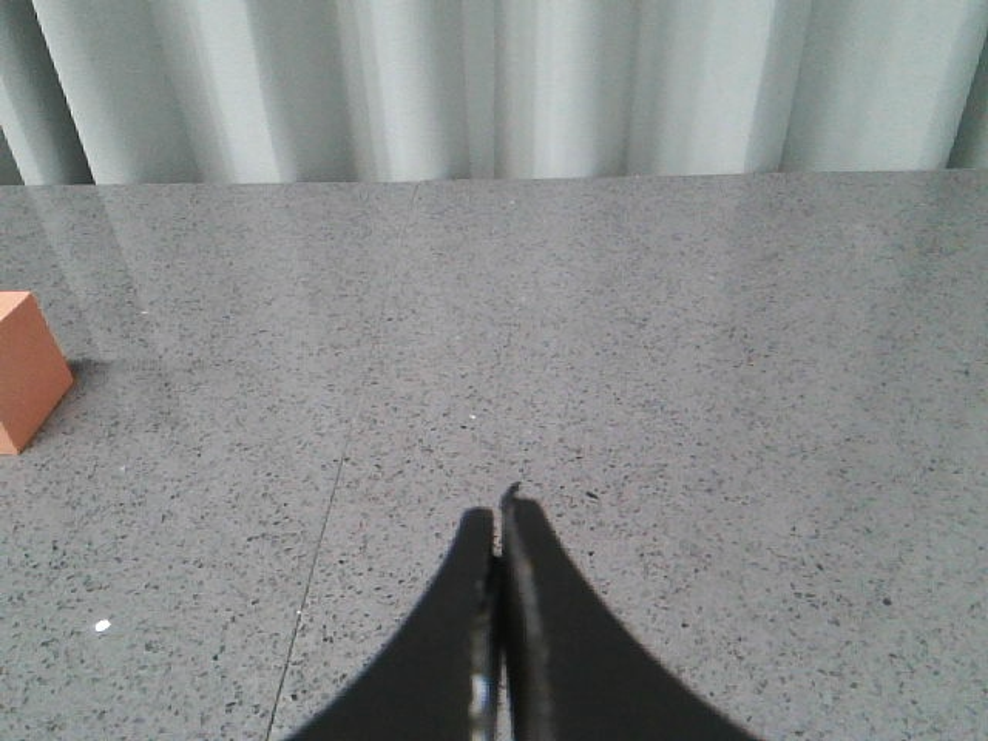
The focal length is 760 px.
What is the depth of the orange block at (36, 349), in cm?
39.8
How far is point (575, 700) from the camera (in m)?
0.066
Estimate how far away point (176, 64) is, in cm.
62.8
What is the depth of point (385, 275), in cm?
52.3
